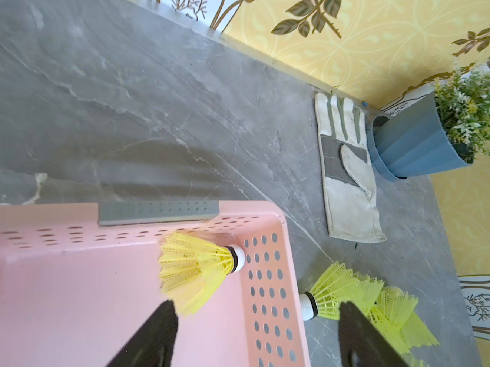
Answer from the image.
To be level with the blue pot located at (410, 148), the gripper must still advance 34.6cm.
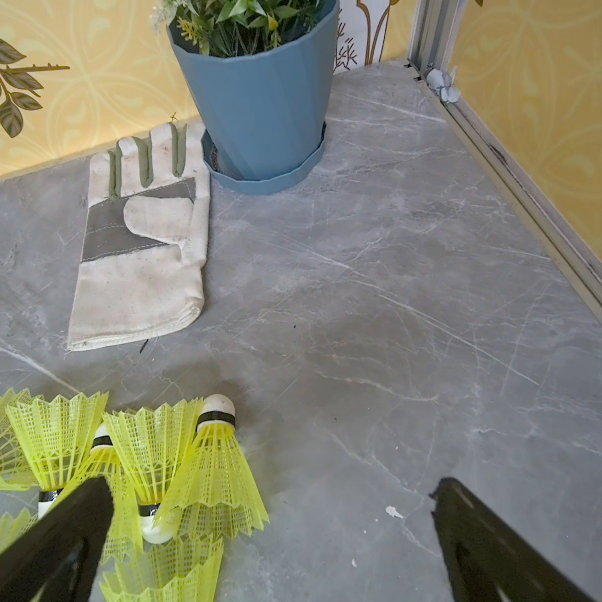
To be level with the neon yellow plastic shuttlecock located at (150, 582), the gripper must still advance 4.9cm.
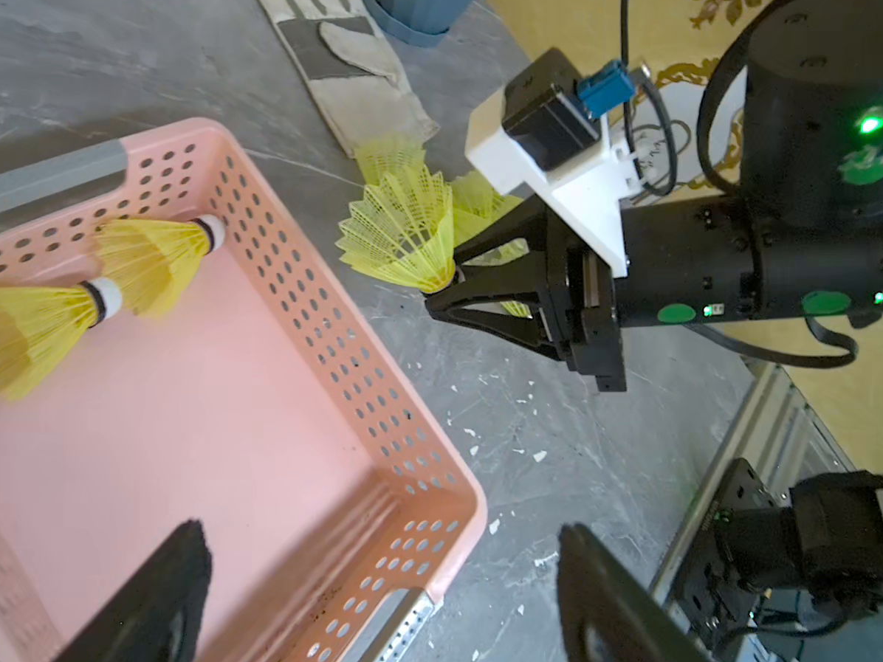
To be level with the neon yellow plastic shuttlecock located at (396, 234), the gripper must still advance 18.4cm.
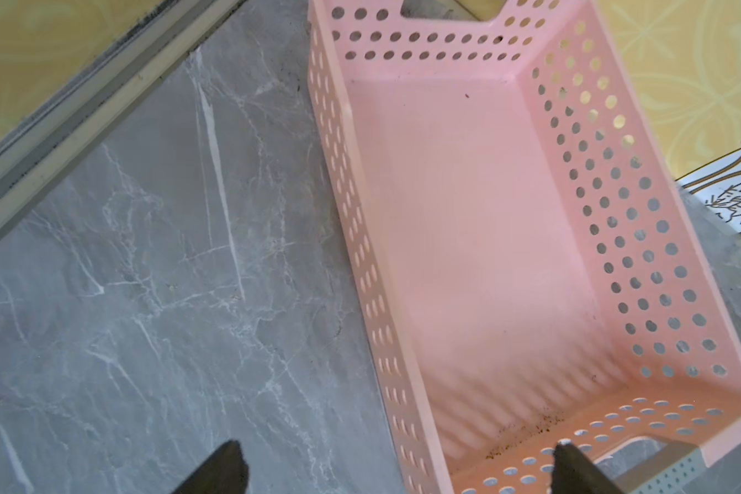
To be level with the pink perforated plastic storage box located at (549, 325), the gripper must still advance 16.7cm.
